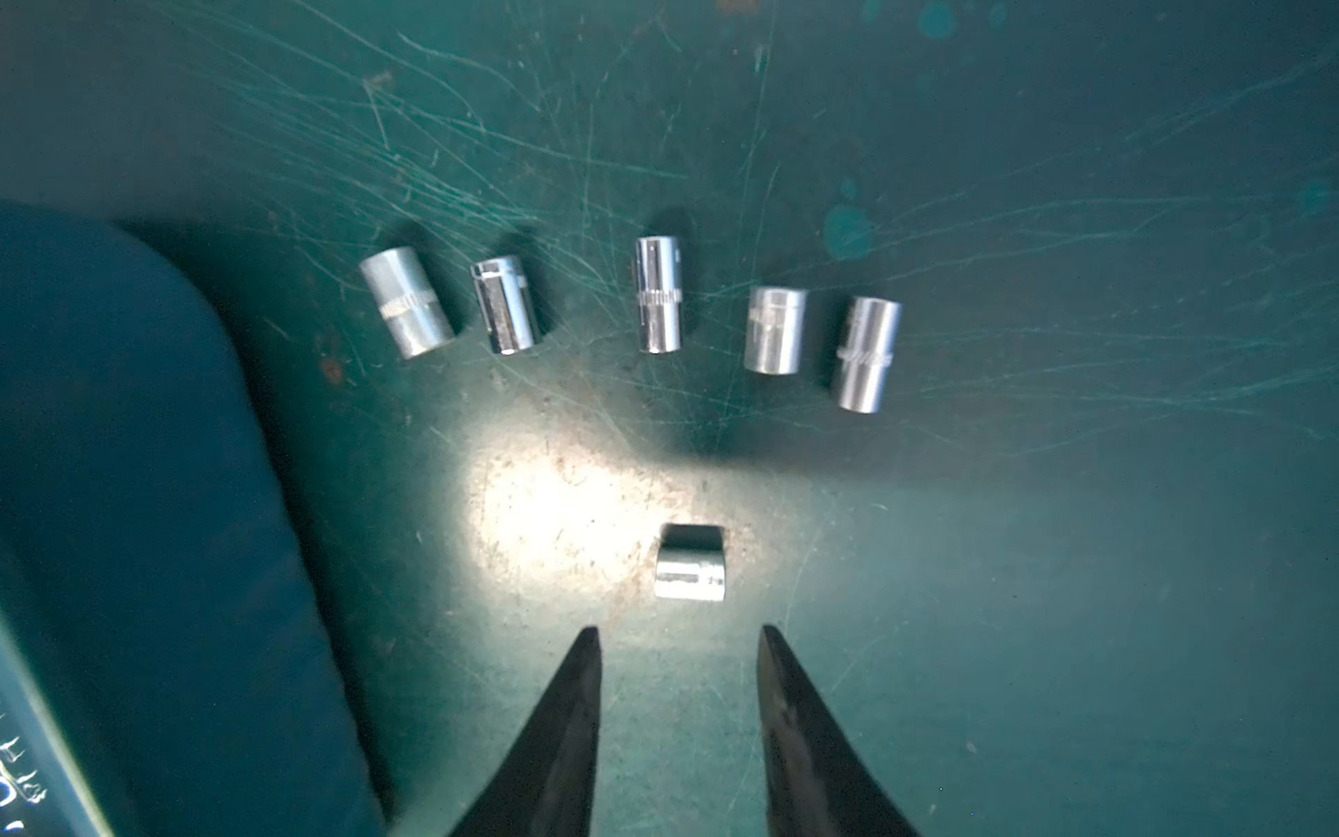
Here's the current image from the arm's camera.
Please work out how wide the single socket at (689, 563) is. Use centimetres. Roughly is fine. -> 2 centimetres
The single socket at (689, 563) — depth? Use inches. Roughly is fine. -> 5 inches
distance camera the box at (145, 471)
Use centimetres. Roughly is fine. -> 9 centimetres
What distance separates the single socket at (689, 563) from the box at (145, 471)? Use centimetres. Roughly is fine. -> 12 centimetres
